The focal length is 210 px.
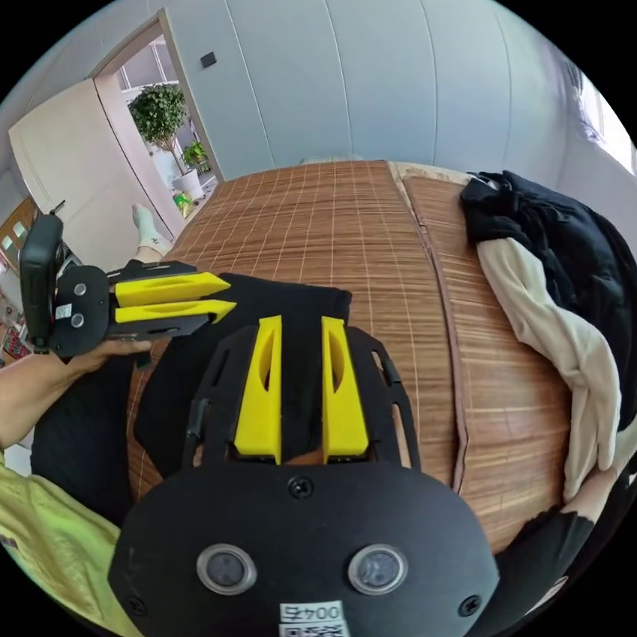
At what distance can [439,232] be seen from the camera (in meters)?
0.451

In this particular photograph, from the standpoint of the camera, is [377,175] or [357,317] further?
[377,175]

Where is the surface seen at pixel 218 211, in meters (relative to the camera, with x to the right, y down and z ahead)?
(-0.370, -0.408, 0.679)

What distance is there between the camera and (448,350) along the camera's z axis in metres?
0.291

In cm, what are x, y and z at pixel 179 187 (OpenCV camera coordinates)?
(-174.3, -170.1, 202.8)

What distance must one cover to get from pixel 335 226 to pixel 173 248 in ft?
1.774

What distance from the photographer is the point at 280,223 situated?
1.814 feet

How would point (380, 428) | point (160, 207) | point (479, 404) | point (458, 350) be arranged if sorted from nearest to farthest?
point (380, 428)
point (479, 404)
point (458, 350)
point (160, 207)

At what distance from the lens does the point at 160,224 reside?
1713 millimetres

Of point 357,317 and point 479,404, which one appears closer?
point 479,404

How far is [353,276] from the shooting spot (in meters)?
0.398

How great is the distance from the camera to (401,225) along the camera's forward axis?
476mm

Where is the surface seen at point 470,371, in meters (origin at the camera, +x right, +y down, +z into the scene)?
(0.230, 0.077, 0.264)

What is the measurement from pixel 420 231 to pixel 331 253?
231mm

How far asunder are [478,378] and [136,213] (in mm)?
1046

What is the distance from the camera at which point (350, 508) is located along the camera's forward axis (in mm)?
38

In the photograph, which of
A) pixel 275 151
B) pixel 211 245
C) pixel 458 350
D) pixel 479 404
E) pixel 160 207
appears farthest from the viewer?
pixel 160 207

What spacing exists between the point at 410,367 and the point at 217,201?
0.910 meters

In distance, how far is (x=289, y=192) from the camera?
2.185 feet

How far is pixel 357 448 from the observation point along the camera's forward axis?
5.9 cm

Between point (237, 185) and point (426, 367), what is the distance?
0.971 meters

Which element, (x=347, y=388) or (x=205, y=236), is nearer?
(x=347, y=388)

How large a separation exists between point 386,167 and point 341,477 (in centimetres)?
93.8
